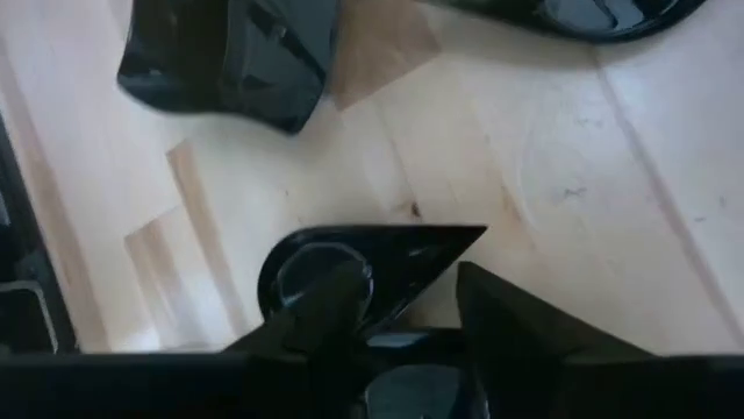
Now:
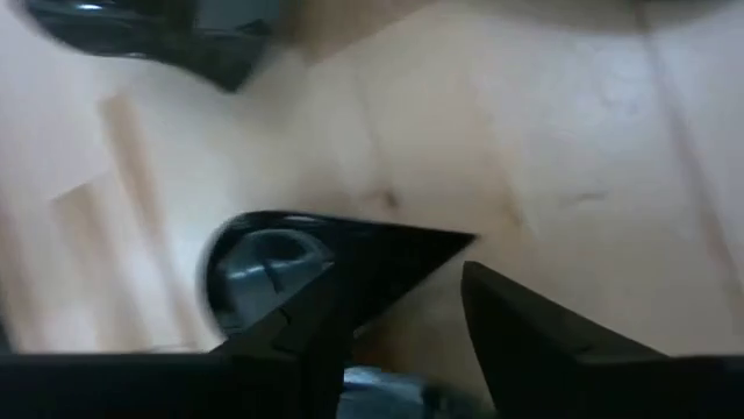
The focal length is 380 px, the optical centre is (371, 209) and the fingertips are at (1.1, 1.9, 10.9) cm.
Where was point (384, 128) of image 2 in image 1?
[405, 152]
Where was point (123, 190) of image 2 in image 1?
[188, 221]
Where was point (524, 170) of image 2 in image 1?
[518, 176]
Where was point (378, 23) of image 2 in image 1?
[394, 75]
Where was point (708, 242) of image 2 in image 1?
[669, 225]
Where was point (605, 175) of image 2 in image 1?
[583, 175]
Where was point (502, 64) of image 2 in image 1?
[494, 98]
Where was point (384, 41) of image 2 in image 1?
[400, 88]
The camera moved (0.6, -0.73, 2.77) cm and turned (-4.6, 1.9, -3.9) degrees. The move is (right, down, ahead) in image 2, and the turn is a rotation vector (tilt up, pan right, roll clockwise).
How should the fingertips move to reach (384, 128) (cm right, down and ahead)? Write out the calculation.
Same point in image 1: (405, 152)
Lens distortion: small, but the parallax is too slight for a reliable depth
Estimated depth ≈ 11.6 cm
Right of the camera = (x - centre x) · depth / focal length = (384 - 371) · 11.6 / 380 = 0.4 cm
Down from the camera = (y - centre y) · depth / focal length = (128 - 209) · 11.6 / 380 = -2.5 cm
Offset = (right, down, depth) - fingertips = (0.4, -2.5, 11.6) - (1.1, 1.9, 10.9) = (-0.7, -4.4, 0.7) cm
Between the fingers? no
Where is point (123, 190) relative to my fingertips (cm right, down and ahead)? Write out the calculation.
Same point in image 1: (188, 221)
Lens distortion: small
Without the rotation = (188, 221) rotated by (4.6, -1.9, 3.9) degrees = (172, 177)
Parallax in x = 172 - 123 = 49 px
Pixels from centre = 172 - 371 = -199 px
Depth = (focal length · move right - pixels from centre · move ahead) / parallax = (380 · 0.6 - (-199) · 2.77) / 49 = (228 - (-551.23)) / 49 = 779.23 / 49 = 15.9 cm
Right of the camera = (x - centre x) · depth / focal length = (123 - 371) · 15.9 / 380 = -10.4 cm
Down from the camera = (y - centre y) · depth / focal length = (190 - 209) · 15.9 / 380 = -0.8 cm
Offset = (right, down, depth) - fingertips = (-10.4, -0.8, 15.9) - (1.1, 1.9, 10.9) = (-11.5, -2.7, 5.0) cm
Between the fingers? no
